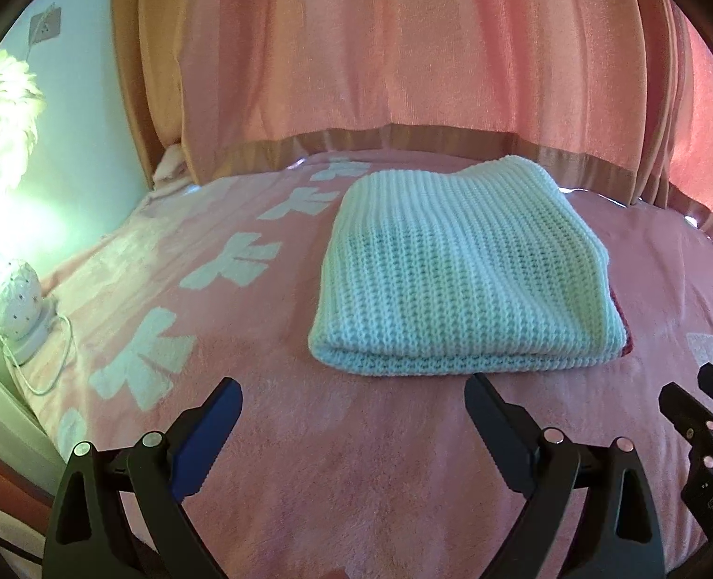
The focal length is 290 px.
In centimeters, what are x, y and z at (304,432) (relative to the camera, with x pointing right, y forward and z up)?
(-3.4, 17.1, -9.3)

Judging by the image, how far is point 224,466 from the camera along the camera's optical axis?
0.15 m

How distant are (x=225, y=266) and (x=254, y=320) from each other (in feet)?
0.36

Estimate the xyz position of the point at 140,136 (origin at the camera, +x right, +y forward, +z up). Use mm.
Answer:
(-488, 453, 355)

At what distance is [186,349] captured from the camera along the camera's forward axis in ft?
0.76

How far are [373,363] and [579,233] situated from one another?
18.1 cm

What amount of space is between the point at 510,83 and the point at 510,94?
22 millimetres

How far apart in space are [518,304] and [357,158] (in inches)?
17.08

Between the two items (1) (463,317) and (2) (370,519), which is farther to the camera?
(1) (463,317)

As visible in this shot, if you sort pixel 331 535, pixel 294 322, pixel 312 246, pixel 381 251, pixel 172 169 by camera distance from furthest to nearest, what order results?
pixel 172 169, pixel 312 246, pixel 294 322, pixel 381 251, pixel 331 535

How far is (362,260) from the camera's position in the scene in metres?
0.20

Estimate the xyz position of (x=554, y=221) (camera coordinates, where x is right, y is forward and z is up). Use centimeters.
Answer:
(15.5, 18.4, 5.4)

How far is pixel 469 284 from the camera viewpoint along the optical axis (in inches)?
6.95

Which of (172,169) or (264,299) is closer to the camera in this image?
(264,299)

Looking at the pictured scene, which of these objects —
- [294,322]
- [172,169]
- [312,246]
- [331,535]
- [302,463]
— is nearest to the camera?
[331,535]

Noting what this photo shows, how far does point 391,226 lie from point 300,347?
0.387 feet

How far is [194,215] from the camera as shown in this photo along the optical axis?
450 millimetres

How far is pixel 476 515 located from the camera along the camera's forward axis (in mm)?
115

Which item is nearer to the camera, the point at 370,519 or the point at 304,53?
the point at 370,519

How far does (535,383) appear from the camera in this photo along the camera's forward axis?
17.5 cm

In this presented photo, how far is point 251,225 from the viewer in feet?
1.28

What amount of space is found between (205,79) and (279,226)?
299 mm

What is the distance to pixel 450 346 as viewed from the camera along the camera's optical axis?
167 mm
